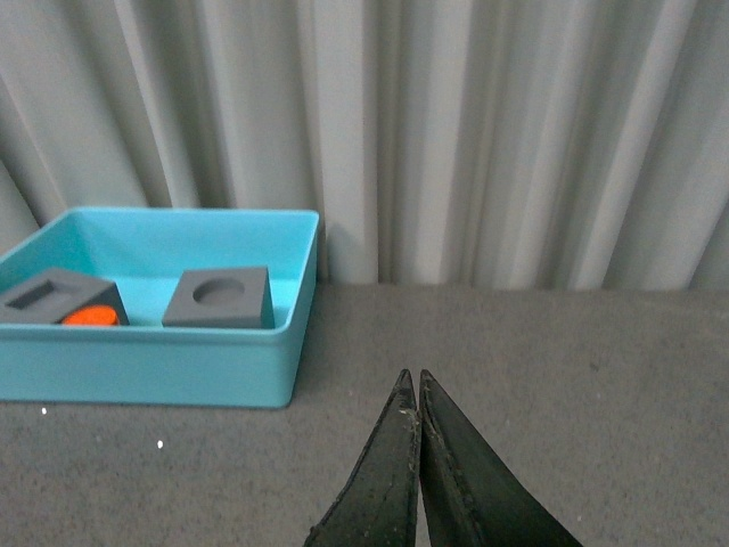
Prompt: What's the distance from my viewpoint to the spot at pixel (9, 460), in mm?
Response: Roughly 381 mm from the viewpoint.

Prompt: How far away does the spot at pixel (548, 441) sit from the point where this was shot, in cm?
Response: Approximately 40.0 cm.

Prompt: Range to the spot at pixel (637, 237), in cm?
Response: Depth: 60.7 cm.

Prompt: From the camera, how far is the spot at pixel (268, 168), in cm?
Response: Somewhere near 56.1 cm.

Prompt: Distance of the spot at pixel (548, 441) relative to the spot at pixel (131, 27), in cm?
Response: Just about 56.7 cm.

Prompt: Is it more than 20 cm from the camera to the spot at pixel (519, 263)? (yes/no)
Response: yes

